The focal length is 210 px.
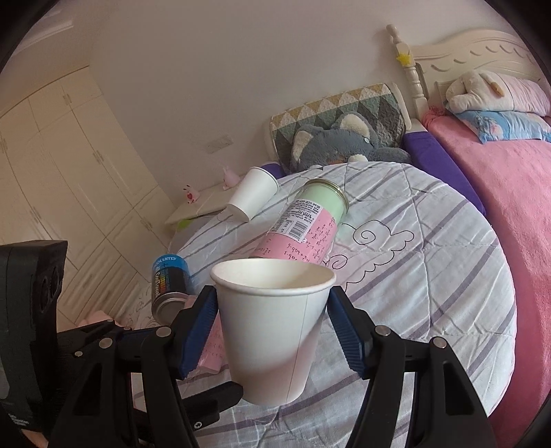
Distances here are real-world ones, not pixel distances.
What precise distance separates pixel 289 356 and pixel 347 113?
985 mm

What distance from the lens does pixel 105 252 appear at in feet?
4.66

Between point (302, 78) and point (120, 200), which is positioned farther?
point (120, 200)

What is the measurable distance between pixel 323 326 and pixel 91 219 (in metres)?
1.96

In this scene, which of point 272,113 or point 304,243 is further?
point 272,113

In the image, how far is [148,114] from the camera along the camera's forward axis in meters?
1.36

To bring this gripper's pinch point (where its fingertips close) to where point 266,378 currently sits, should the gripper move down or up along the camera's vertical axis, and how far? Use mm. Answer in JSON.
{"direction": "down", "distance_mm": 42}

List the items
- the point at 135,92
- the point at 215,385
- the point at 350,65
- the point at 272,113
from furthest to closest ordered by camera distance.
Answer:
the point at 135,92 → the point at 272,113 → the point at 350,65 → the point at 215,385

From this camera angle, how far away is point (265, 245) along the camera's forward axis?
0.20 m

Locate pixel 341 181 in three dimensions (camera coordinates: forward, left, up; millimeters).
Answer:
(350, -124, 95)

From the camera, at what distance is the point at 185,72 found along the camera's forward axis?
3.398 feet

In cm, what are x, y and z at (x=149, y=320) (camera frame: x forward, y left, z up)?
(29.7, 20.5, -14.3)

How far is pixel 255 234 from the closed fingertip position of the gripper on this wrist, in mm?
229

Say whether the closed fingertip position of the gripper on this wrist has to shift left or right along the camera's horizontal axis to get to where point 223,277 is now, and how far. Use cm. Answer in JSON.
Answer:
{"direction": "left", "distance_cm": 2.9}

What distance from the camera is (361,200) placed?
0.936 feet

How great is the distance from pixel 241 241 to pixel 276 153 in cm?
85.0

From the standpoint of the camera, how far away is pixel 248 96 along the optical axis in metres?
1.07

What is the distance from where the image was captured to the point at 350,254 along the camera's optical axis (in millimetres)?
225

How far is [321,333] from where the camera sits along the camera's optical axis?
17.2 centimetres

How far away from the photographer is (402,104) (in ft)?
2.24

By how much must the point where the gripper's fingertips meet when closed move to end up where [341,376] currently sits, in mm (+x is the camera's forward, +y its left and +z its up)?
(2, -53, -72)

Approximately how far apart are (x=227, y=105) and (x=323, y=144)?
2.493 ft

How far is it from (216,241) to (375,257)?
28.8 cm

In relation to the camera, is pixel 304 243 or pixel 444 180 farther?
pixel 444 180

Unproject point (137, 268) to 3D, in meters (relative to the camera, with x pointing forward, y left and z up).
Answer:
(1.680, 1.243, -0.304)

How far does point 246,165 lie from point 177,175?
0.75m

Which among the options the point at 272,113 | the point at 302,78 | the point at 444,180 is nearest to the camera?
the point at 444,180
